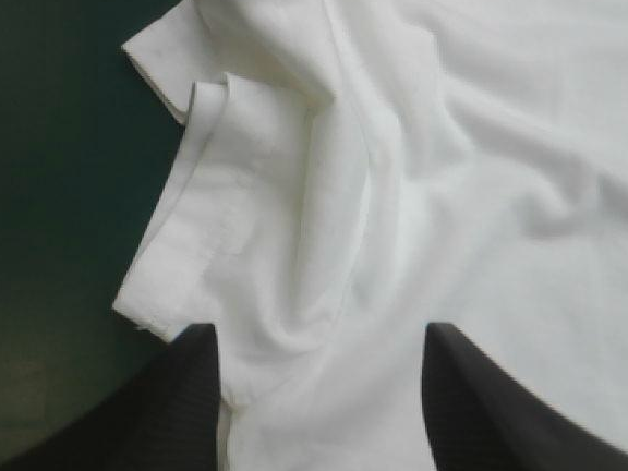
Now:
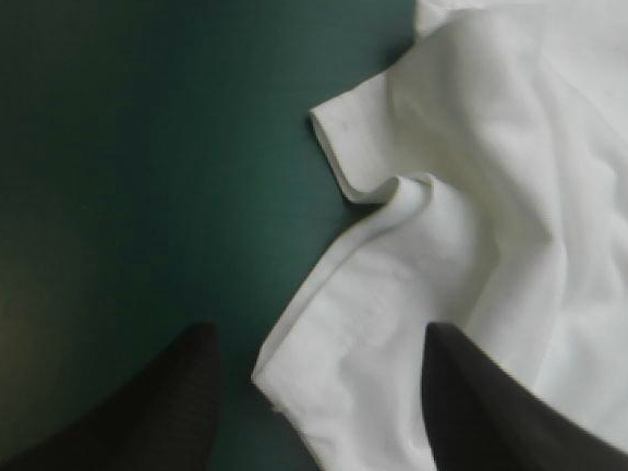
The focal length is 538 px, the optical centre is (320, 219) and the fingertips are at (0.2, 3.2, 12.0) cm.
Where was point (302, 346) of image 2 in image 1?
[158, 267]
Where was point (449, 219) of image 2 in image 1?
[258, 111]
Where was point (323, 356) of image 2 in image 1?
[182, 272]
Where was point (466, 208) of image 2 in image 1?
[280, 101]
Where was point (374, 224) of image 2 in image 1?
[194, 135]
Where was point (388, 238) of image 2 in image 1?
[213, 146]
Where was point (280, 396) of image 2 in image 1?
[141, 315]
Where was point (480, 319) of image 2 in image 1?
[309, 198]
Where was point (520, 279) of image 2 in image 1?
[327, 148]
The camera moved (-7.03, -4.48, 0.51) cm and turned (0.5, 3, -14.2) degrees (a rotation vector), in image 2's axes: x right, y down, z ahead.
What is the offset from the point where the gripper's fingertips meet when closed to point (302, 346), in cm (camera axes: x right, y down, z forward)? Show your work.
Match in image 1: (158, 267)
Lens distortion: small
With the camera's turn undone = (158, 267) rotated by (-0.5, -3, 14.2) degrees = (119, 227)
Parallax in x = 119 - 302 = -183 px
Pixels from centre = 119 - 320 = -201 px
Depth = (focal length · move right - pixels from centre · move ahead) / parallax = (538 · (-7.03) - (-201) · 0.51) / (-183) = (-3782.14 - (-102.51)) / (-183) = -3679.63 / (-183) = 20.1 cm
Right of the camera = (x - centre x) · depth / focal length = (302 - 320) · 20.1 / 538 = -0.7 cm
Down from the camera = (y - centre y) · depth / focal length = (346 - 219) · 20.1 / 538 = 4.7 cm
Offset = (right, down, depth) - fingertips = (-0.7, 4.7, 20.1) - (0.2, 3.2, 12.0) = (-0.9, 1.5, 8.1) cm
Is that point where the fingertips would close? no
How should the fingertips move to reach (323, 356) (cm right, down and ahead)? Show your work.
Match in image 1: (182, 272)
Lens distortion: small
With the camera's turn undone = (182, 272) rotated by (-0.5, -3, 14.2) degrees = (142, 238)
Parallax in x = 142 - 323 = -181 px
Pixels from centre = 142 - 320 = -178 px
Depth = (focal length · move right - pixels from centre · move ahead) / parallax = (538 · (-7.03) - (-178) · 0.51) / (-181) = (-3782.14 - (-90.78)) / (-181) = -3691.36 / (-181) = 20.4 cm
Right of the camera = (x - centre x) · depth / focal length = (323 - 320) · 20.4 / 538 = 0.1 cm
Down from the camera = (y - centre y) · depth / focal length = (356 - 219) · 20.4 / 538 = 5.2 cm
Offset = (right, down, depth) - fingertips = (0.1, 5.2, 20.4) - (0.2, 3.2, 12.0) = (-0.1, 2.0, 8.4) cm
Is that point where the fingertips would close? no
